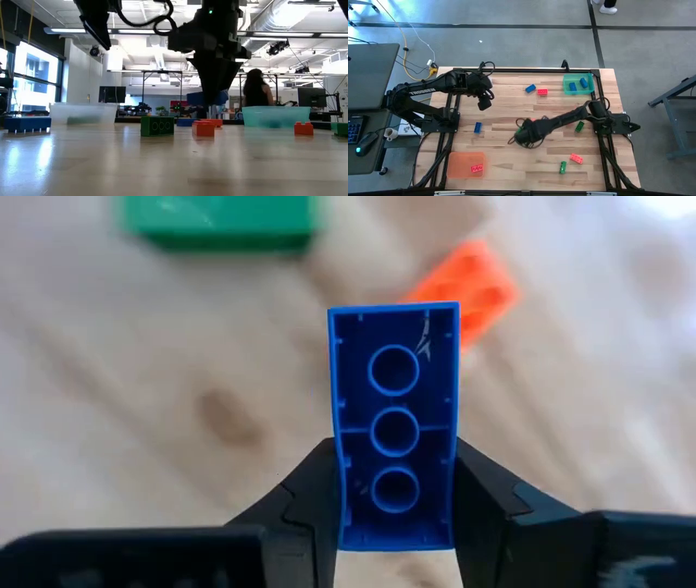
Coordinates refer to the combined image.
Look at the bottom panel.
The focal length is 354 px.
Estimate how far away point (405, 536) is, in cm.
9.1
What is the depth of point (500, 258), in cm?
17.1
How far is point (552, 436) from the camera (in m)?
0.19
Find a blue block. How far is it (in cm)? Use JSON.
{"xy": [394, 468], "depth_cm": 8.7}
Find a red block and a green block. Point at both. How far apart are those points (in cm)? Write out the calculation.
Red block: pixel (471, 287), depth ≈ 14.9 cm
Green block: pixel (221, 222), depth ≈ 12.4 cm
Difference in the image plane ≈ 9.8 cm
Depth difference = 14.9 - 12.4 = 2.5 cm
Straight-line distance = √(difference in the image plane² + depth difference²) = √(9.8² + 2.5²) = 10.1 cm
